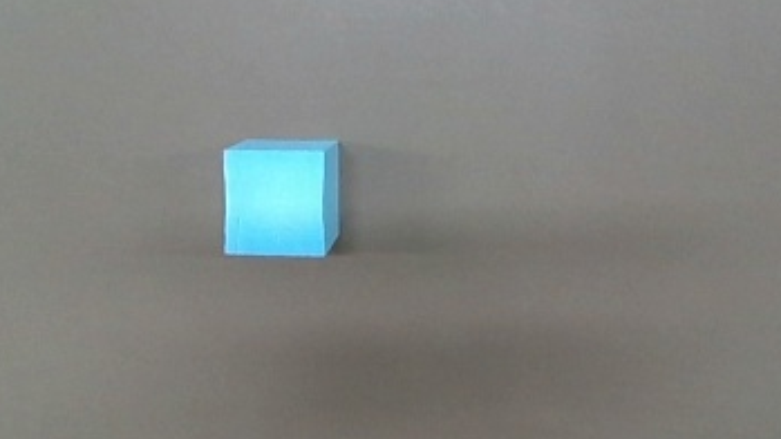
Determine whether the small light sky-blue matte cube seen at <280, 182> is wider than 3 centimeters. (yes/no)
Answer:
yes
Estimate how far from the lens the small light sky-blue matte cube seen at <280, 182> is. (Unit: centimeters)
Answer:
Approximately 49.5 centimeters.
